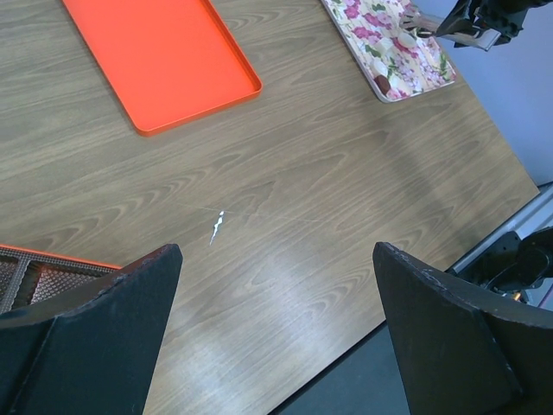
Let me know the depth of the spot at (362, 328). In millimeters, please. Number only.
466

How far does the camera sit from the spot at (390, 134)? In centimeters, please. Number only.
59.3

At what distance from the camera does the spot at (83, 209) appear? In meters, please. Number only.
0.397

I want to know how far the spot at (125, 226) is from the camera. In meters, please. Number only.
0.406

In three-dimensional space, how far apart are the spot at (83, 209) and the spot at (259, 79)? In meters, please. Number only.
0.308

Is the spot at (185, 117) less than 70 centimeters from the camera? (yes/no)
yes

